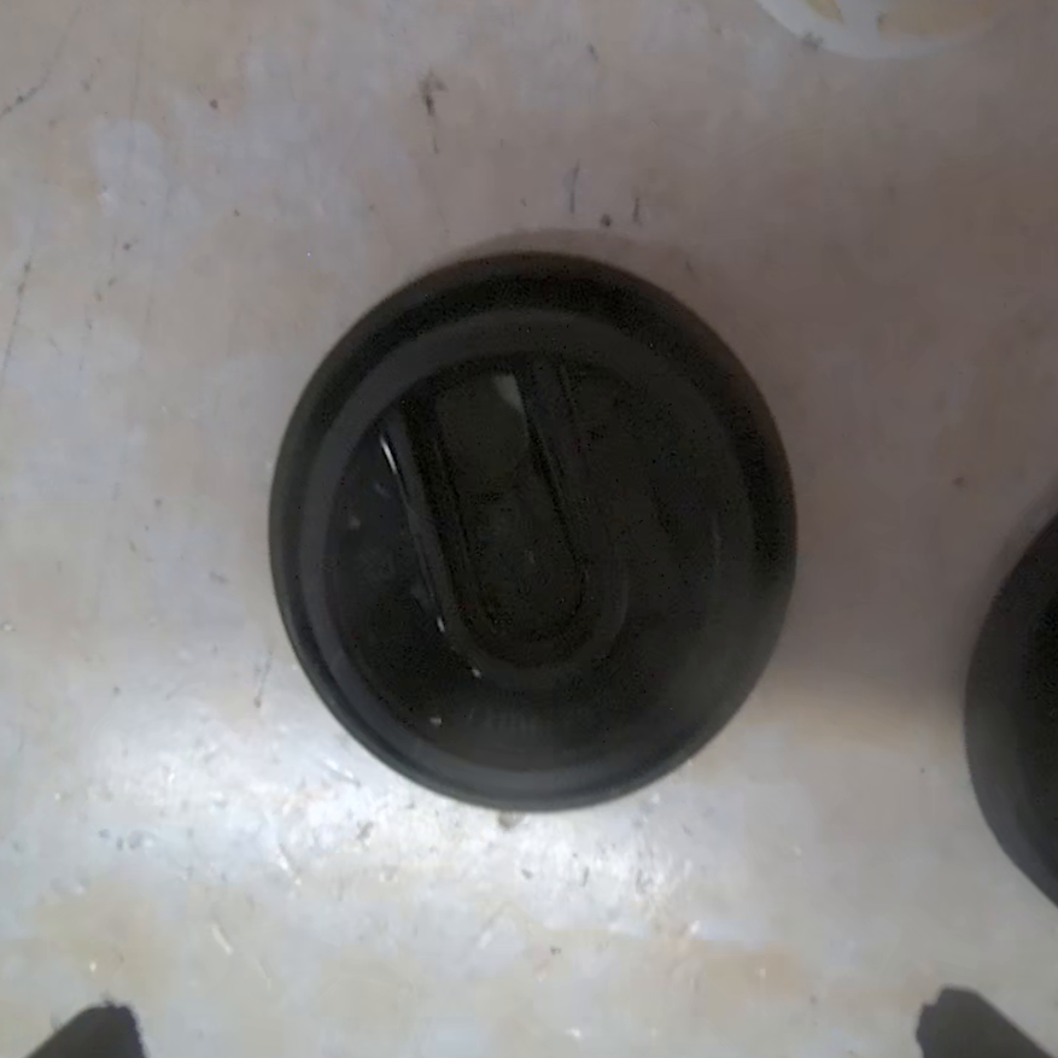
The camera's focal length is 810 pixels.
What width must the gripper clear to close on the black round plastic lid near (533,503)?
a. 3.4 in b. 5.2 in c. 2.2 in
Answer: a
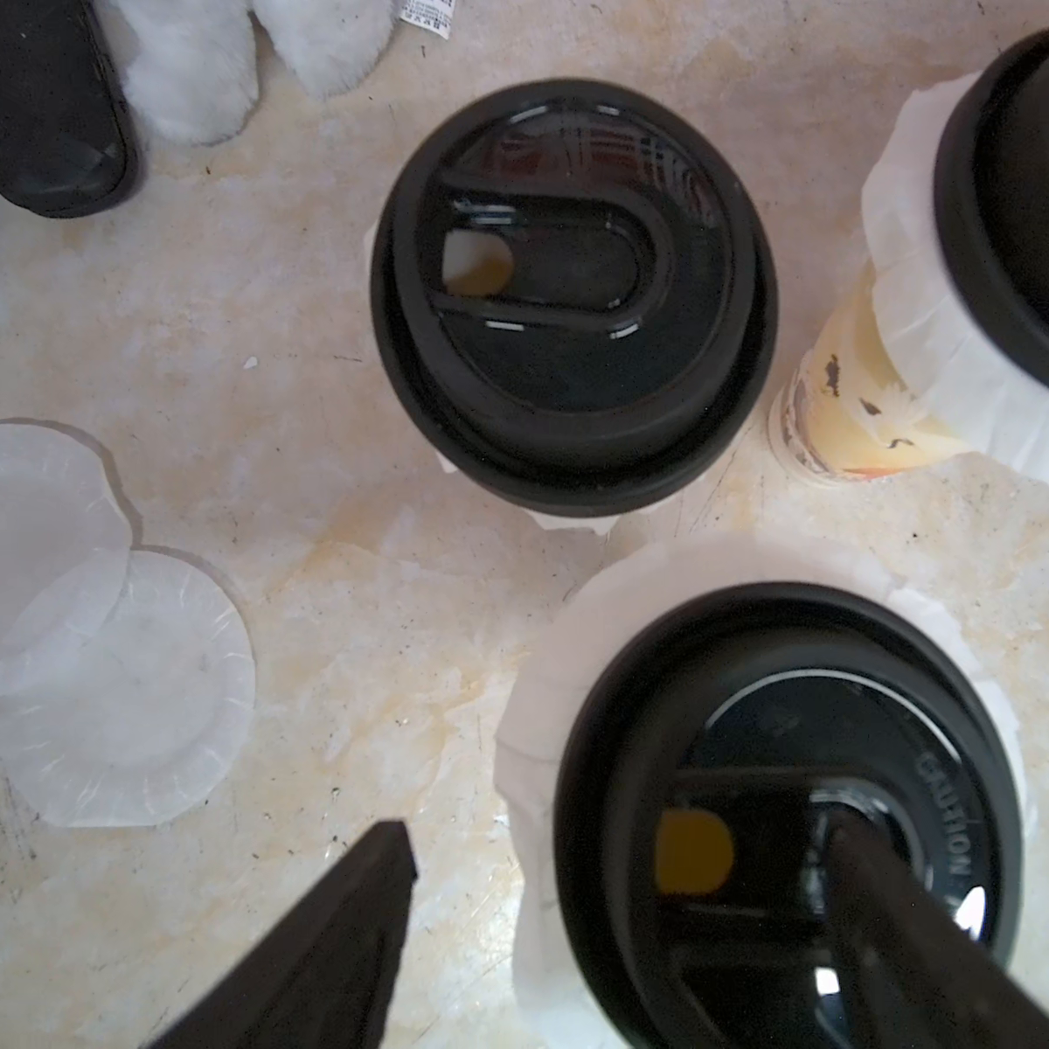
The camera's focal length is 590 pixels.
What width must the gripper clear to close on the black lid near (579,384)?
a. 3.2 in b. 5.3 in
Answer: a
